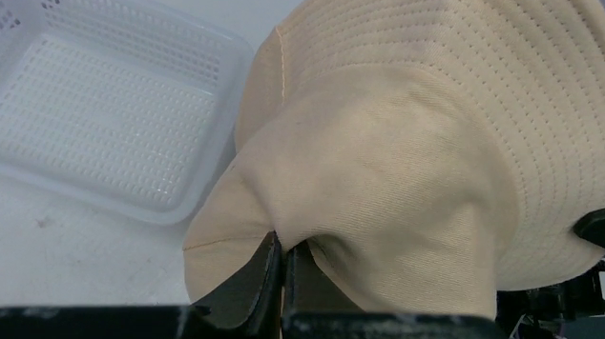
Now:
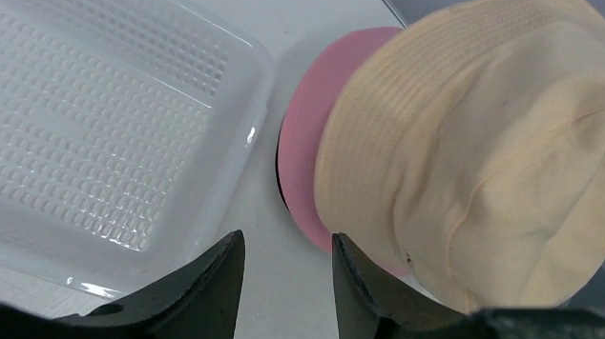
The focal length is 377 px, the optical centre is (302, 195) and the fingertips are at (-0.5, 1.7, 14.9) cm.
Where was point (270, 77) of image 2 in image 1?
[249, 61]
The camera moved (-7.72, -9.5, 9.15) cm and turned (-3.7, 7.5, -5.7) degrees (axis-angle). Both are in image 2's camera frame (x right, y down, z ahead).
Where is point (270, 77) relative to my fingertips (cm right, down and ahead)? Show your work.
Same point in image 1: (249, 61)
Lens distortion: small
Without the rotation = (249, 61) rotated by (3.7, -7.5, 5.7) degrees = (211, 22)
Shift in x = 211 - 270 = -59 px
Pixels from centre = 211 - 302 = -91 px
Depth = (focal length * move right - pixels from centre * move ahead) / shift = (377 * (-7.72) - (-91) * 9.15) / (-59) = (-2910.44 - (-832.65)) / (-59) = -2077.79 / (-59) = 35.2 cm
Right of the camera = (x - centre x) * depth / focal length = (270 - 302) * 35.2 / 377 = -3.0 cm
Down from the camera = (y - centre y) * depth / focal length = (77 - 195) * 35.2 / 377 = -11.0 cm
Offset = (right, down, depth) - fingertips = (-3.0, -11.0, 35.2) - (-0.5, 1.7, 14.9) = (-2.5, -12.7, 20.3) cm
Would the fingertips close on that exact spot? no
